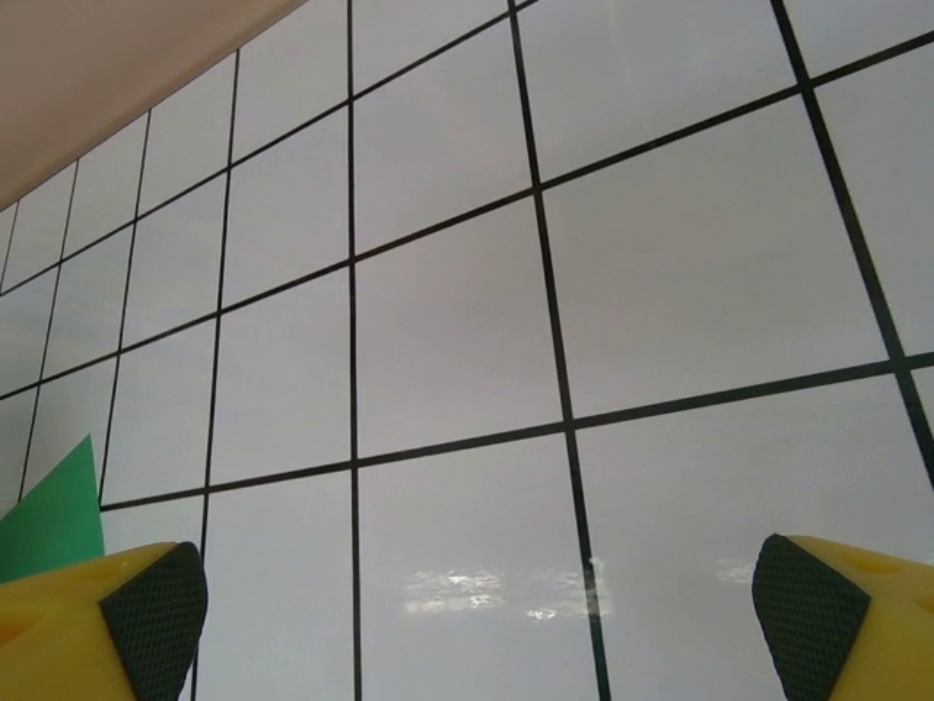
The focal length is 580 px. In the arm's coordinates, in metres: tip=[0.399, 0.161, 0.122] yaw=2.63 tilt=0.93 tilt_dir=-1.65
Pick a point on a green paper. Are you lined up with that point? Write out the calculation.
Green paper: pixel (50, 532)
Where the gripper would land, going straight down: (650, 566)
Gap right in the image ≈ -0.375 m
Gap up in the image ≈ 0.025 m
Image right, in the arm's axes = (cos(yaw), sin(yaw)) = (cos(2.63), sin(2.63)) = (-0.872, 0.490)
Image up, in the arm's axes = (-sin(yaw), cos(yaw)) = (-0.490, -0.872)
Move = gap right × image right + gap up × image up = -0.375 × (-0.872, 0.490) + 0.025 × (-0.490, -0.872) = (0.315, -0.206) m
New position = tip + move = (0.399, 0.161) + (0.315, -0.206) = (0.714, -0.045) m
Distance to move = √(0.315² + (-0.206)²) = 0.376 m
Lined up (within 0.02 m)? 0.376 ≥ 0.02, so no
